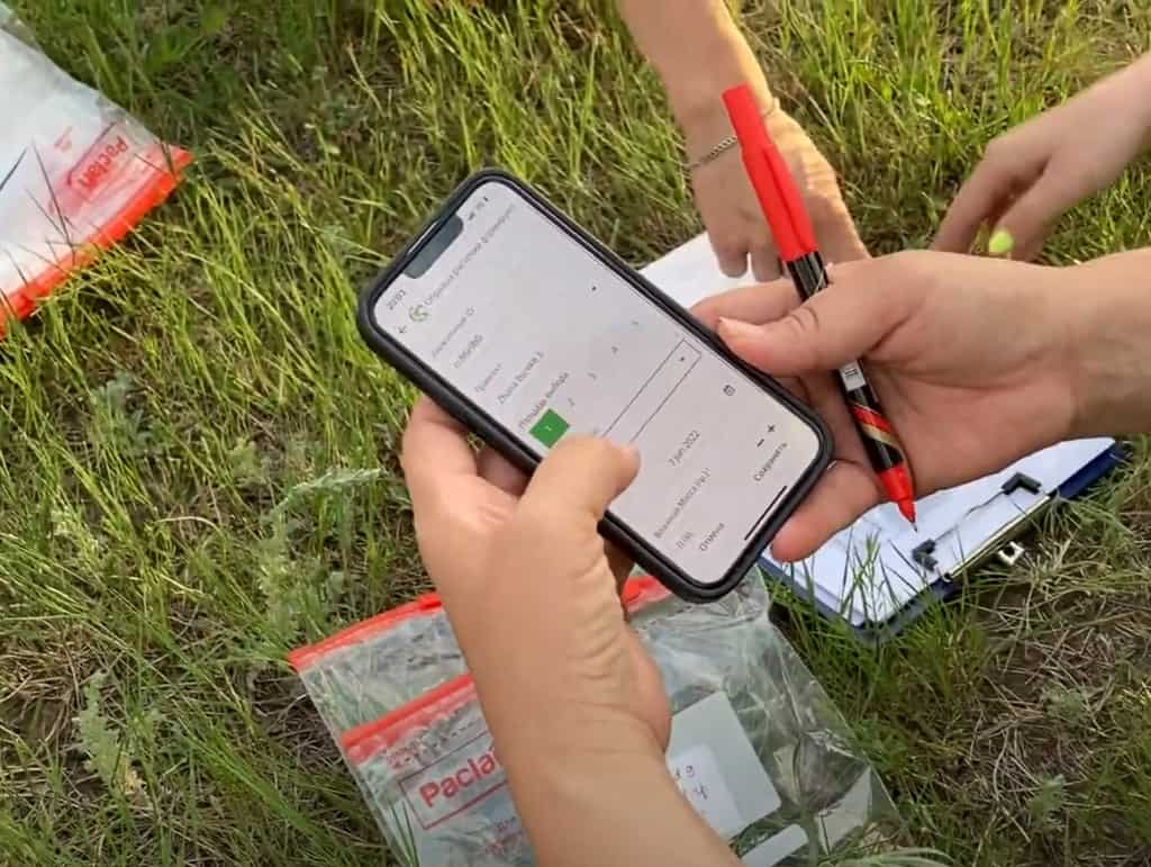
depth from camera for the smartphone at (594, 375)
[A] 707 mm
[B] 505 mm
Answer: A
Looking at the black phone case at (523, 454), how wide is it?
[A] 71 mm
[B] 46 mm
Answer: A
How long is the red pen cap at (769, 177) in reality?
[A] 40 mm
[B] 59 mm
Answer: B
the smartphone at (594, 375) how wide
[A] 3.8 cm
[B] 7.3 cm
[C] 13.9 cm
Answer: B
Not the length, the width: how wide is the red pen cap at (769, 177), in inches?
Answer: 0.5 in
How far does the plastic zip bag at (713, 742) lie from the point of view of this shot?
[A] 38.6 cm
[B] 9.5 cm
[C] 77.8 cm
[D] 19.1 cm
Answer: C
